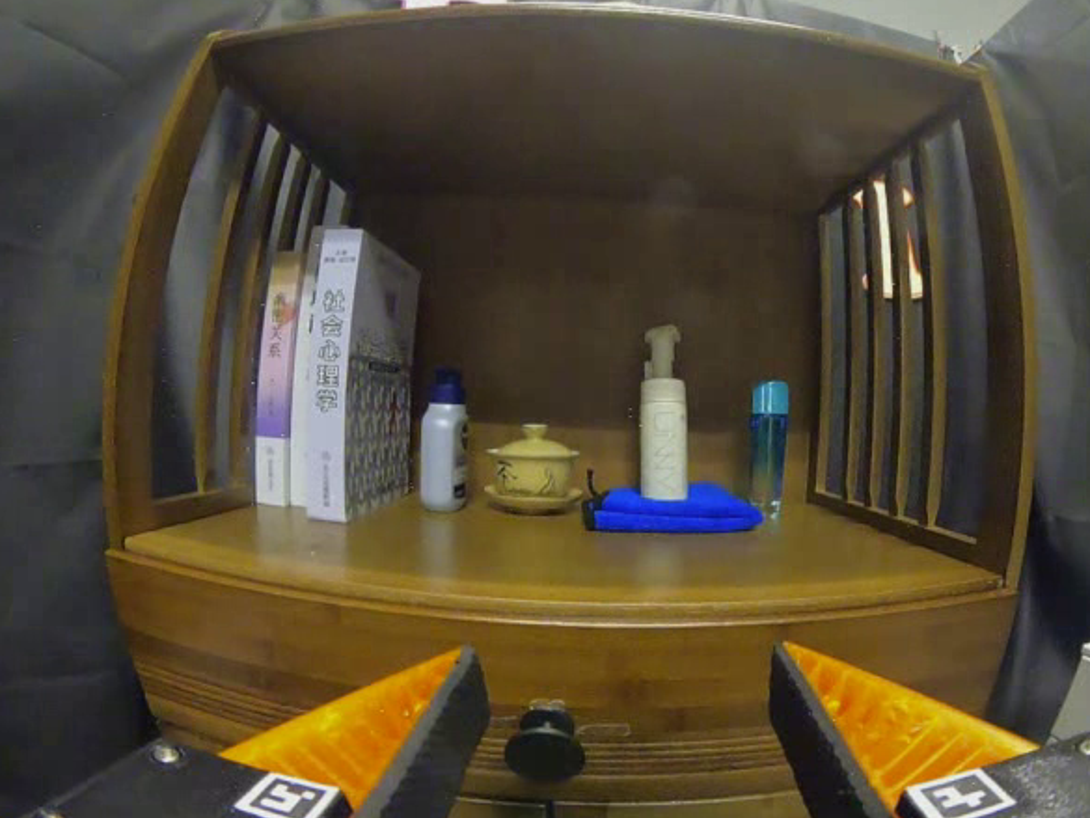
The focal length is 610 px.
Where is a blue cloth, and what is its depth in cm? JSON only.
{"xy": [695, 515], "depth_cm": 46.4}
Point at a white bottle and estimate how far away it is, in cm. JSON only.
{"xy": [662, 388], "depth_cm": 54.8}
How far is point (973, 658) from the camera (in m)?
0.290
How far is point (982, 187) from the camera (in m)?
0.327
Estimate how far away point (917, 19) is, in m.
1.250
